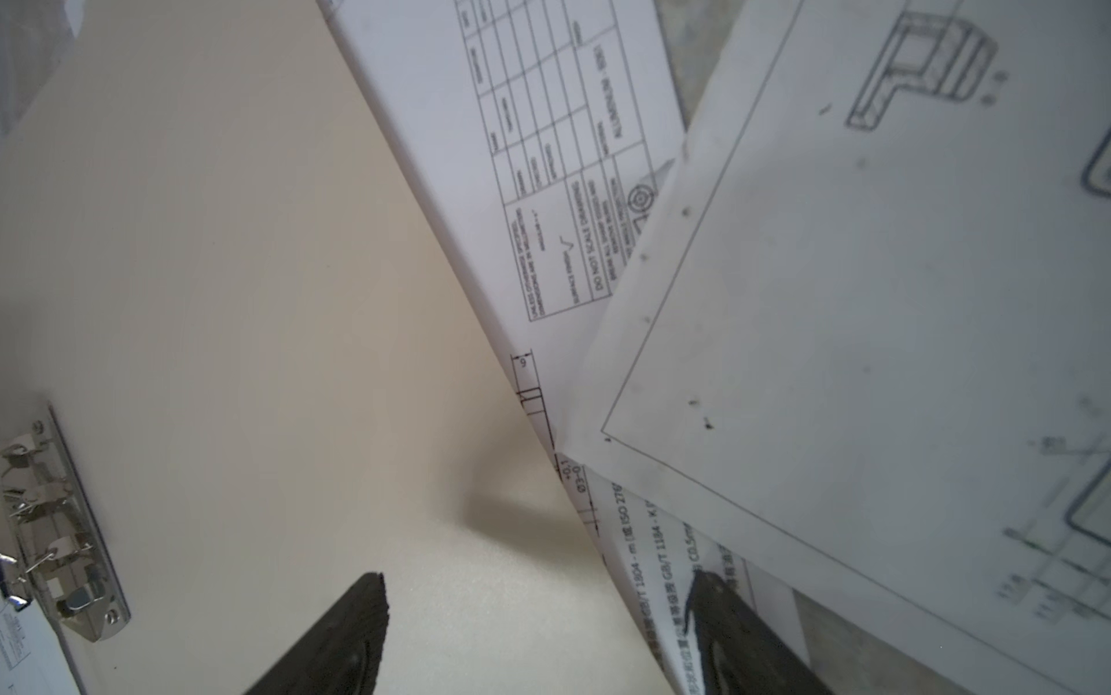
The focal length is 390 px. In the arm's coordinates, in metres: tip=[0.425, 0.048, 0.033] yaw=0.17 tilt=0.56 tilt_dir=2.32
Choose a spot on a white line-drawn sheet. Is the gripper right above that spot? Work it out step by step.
White line-drawn sheet: at (842, 387)
Where the gripper would land: (553, 558)
Offset right in the picture ≈ 0.069 m
Offset up in the picture ≈ 0.046 m
Picture right, in the arm's axes = (cos(yaw), sin(yaw)) = (cos(0.17), sin(0.17)) = (0.986, 0.169)
Picture up, in the arm's axes = (-sin(yaw), cos(yaw)) = (-0.169, 0.986)
Move = offset right × picture right + offset up × picture up = 0.069 × (0.986, 0.169) + 0.046 × (-0.169, 0.986) = (0.060, 0.057) m
Target = tip + move = (0.425, 0.048) + (0.060, 0.057) = (0.485, 0.105) m
Length of the move = √(0.060² + 0.057²) = 0.083 m
Lined up (within 0.02 m)? 0.083 ≥ 0.02, so no
